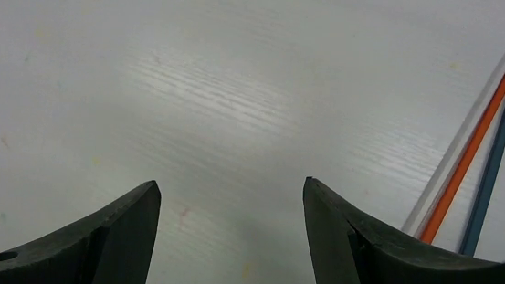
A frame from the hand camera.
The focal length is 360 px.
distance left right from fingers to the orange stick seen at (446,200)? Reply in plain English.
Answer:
Looks like 12.4 centimetres right.
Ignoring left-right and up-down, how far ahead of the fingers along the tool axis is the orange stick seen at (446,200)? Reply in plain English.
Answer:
I'd say 2.7 centimetres.
